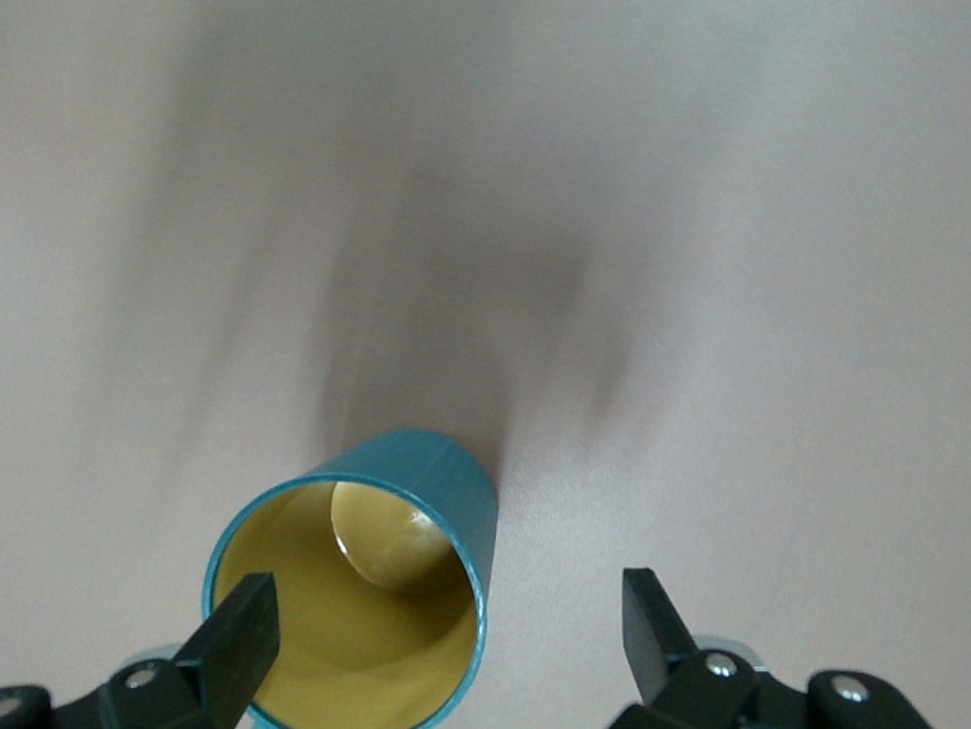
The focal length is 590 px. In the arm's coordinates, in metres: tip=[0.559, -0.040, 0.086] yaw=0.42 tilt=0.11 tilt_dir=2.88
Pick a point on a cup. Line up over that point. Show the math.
Cup: at (375, 542)
Spot straight below the gripper: (480, 494)
Offset right in the image ≈ -0.043 m
Offset up in the image ≈ -0.017 m
Image right, in the arm's axes = (cos(yaw), sin(yaw)) = (cos(0.42), sin(0.42)) = (0.913, 0.408)
Image up, in the arm's axes = (-sin(yaw), cos(yaw)) = (-0.408, 0.913)
Move = offset right × image right + offset up × image up = -0.043 × (0.913, 0.408) + (-0.017) × (-0.408, 0.913) = (-0.032, -0.033) m
Goal = tip + move = (0.559, -0.040) + (-0.032, -0.033) = (0.527, -0.073) m
Distance to move = √((-0.032)² + (-0.033)²) = 0.046 m
Lined up already (within 0.02 m)? 0.046 ≥ 0.02, so no
